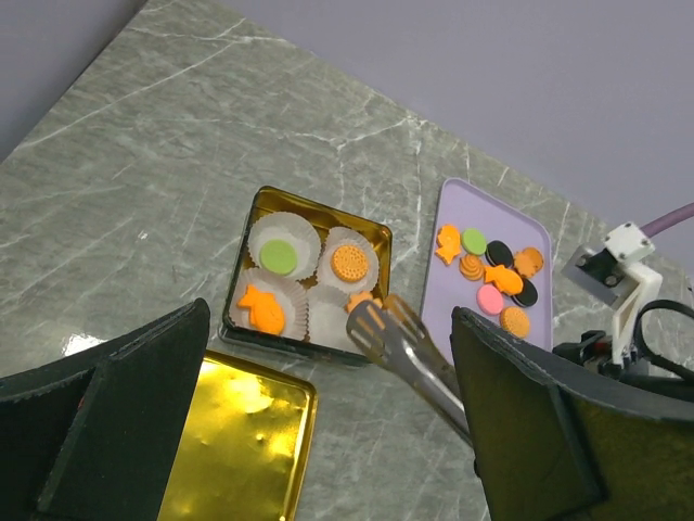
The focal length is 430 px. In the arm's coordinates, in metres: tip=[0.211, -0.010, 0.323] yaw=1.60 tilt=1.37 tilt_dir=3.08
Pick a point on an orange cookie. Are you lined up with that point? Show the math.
Orange cookie: at (348, 263)
Going straight down, the gripper lands at: (201, 415)
Error right in the image ≈ 0.143 m
Error up in the image ≈ 0.185 m
Image right, in the arm's axes = (cos(yaw), sin(yaw)) = (cos(1.60), sin(1.60)) = (-0.029, 1.000)
Image up, in the arm's axes = (-sin(yaw), cos(yaw)) = (-1.000, -0.029)
Move = error right × image right + error up × image up = 0.143 × (-0.029, 1.000) + 0.185 × (-1.000, -0.029) = (-0.189, 0.138) m
Target = tip + move = (0.211, -0.010) + (-0.189, 0.138) = (0.022, 0.128) m
Length of the move = √((-0.189)² + 0.138²) = 0.234 m
Lined up (within 0.02 m)? 0.234 ≥ 0.02, so no
